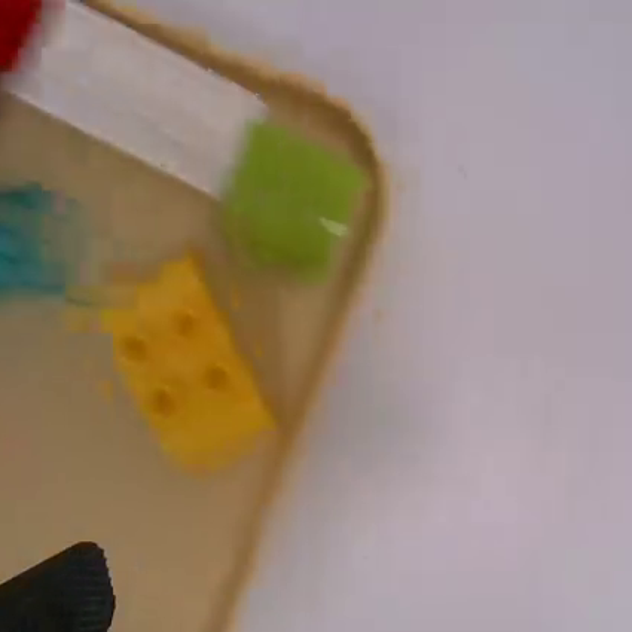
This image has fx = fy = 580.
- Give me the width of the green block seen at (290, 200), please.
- About 0.035m
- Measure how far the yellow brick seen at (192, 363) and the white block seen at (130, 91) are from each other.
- About 0.081m
